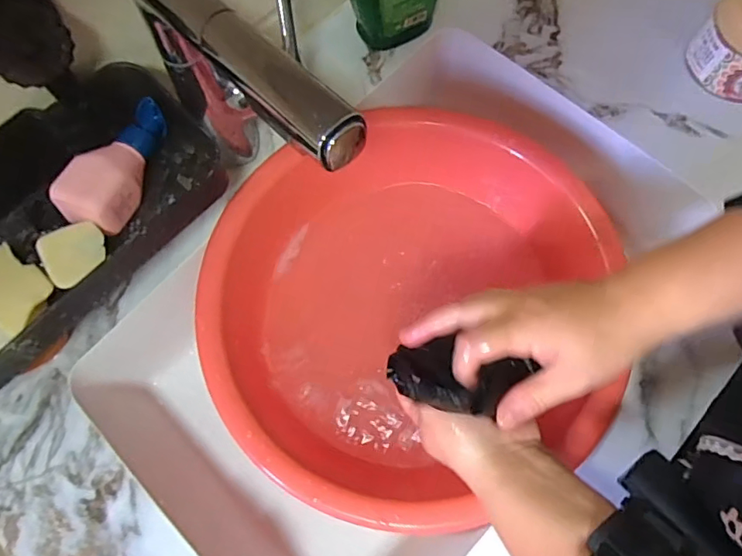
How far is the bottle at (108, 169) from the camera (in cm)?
37.0
